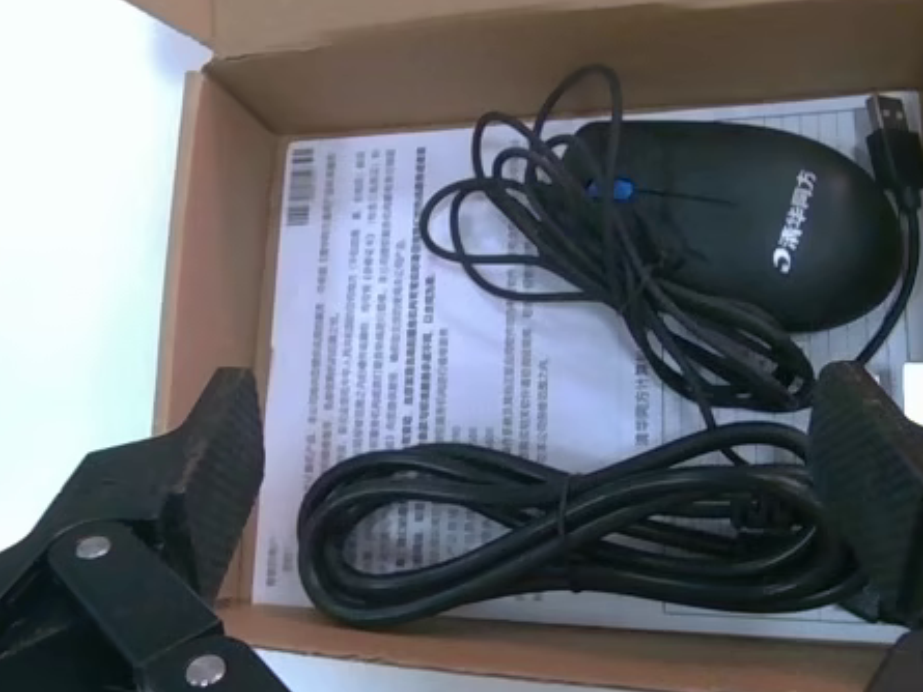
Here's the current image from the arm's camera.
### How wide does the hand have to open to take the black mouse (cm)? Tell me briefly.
The physical width of the black mouse comes out to 5.0 cm.

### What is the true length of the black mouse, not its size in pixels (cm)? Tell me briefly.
Along its longest axis, the black mouse measures 8.7 cm.

